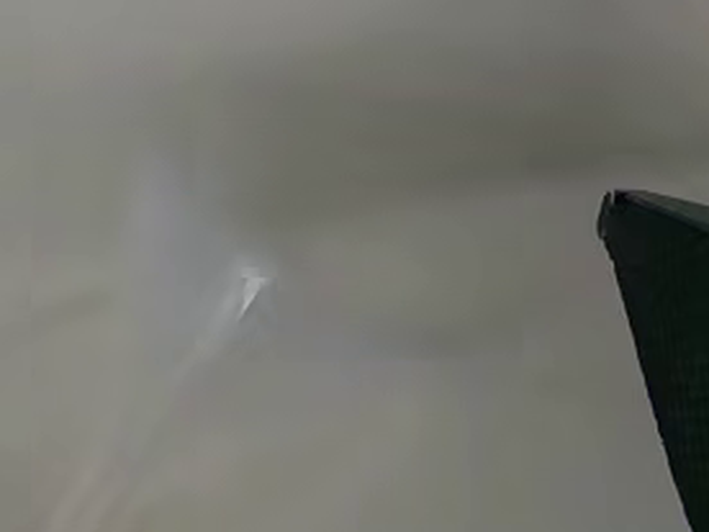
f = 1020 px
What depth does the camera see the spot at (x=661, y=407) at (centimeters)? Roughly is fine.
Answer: About 10 cm
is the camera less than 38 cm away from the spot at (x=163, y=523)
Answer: Yes
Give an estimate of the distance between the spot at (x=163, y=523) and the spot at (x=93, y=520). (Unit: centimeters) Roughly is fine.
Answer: About 1 cm
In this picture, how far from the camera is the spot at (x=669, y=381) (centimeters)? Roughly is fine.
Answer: About 10 cm
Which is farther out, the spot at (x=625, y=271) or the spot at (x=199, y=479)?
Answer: The spot at (x=199, y=479)
